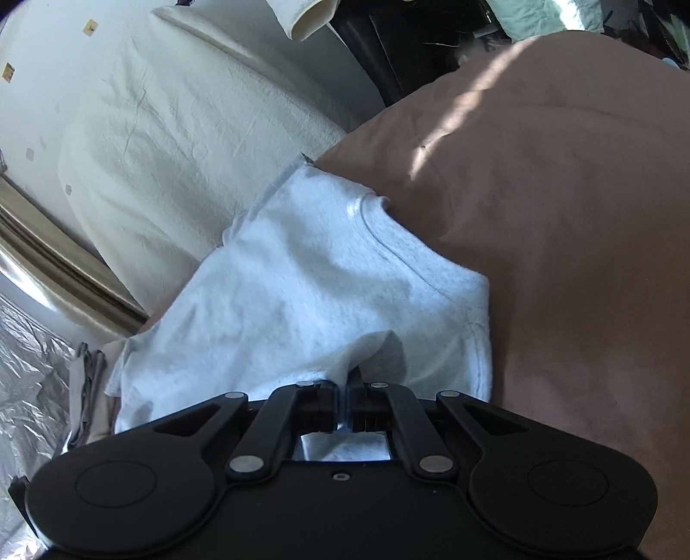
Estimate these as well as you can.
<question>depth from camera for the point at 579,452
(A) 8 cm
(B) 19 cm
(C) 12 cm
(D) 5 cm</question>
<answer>D</answer>
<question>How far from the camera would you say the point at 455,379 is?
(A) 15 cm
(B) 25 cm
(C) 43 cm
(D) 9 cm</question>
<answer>A</answer>
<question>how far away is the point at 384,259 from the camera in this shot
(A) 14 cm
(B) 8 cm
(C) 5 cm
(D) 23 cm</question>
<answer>D</answer>
